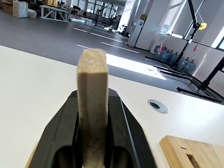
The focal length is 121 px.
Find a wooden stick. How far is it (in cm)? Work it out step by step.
Position in the image: (92, 95)
Edge pixels: (78, 108), (107, 108)
Span in pixels = 107 - 78 = 29 px
Actual span ≈ 1.4 cm
Distance from the camera = focal length · actual span / span in pixels = 121 · 1.4 / 29 = 5.8 cm
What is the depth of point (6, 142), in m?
0.18
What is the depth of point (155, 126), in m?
0.28
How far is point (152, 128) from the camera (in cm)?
27.3
